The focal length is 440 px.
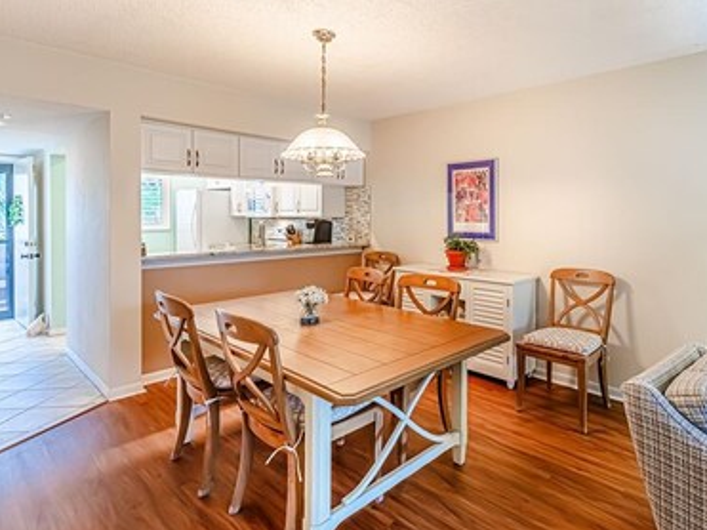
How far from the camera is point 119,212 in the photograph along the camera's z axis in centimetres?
351

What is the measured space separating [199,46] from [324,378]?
7.57 feet

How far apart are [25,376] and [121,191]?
182cm

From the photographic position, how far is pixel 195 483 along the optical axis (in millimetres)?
2482

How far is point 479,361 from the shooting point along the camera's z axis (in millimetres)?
3417

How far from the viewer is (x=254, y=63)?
3156 millimetres

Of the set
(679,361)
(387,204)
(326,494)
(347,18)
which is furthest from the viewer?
(387,204)

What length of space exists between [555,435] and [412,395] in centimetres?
106

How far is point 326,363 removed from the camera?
6.24 ft

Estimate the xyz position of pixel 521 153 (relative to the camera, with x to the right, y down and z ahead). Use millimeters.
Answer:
(1431, -939, 3365)

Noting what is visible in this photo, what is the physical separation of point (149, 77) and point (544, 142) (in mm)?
3020

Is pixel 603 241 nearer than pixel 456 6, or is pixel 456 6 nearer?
pixel 456 6

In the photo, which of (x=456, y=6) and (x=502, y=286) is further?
(x=502, y=286)

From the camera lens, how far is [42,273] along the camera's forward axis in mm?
5760

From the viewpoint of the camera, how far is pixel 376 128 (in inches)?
189

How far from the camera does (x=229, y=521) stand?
2167mm

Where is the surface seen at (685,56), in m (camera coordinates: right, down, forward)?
(2.17, -1.36, 2.30)

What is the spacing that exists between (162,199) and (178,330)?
3566 mm

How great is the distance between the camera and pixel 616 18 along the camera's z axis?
6.35 feet

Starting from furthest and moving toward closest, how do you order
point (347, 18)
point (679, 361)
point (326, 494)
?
point (347, 18) > point (326, 494) > point (679, 361)

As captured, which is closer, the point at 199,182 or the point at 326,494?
the point at 326,494

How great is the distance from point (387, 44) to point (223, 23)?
910mm

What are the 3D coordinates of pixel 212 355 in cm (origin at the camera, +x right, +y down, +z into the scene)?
(-70, 47, 269)
